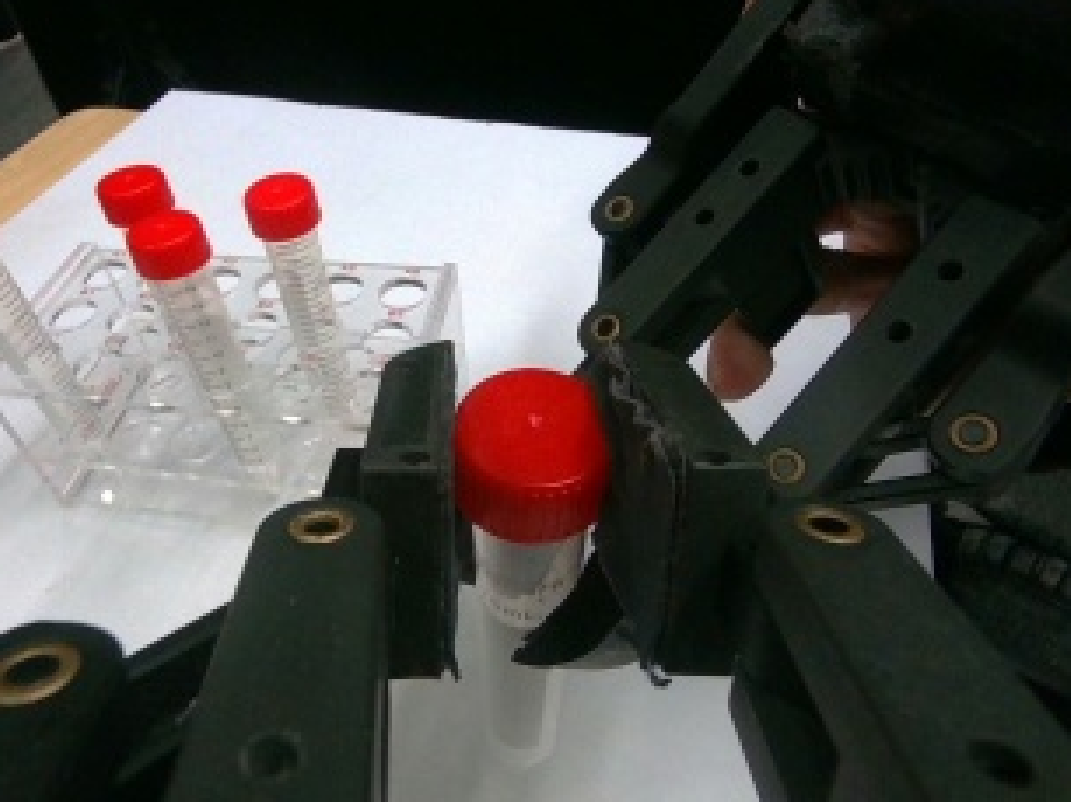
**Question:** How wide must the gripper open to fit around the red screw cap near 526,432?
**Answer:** Approx. 1.7 cm.

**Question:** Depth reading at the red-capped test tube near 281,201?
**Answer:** Approx. 21.7 cm.

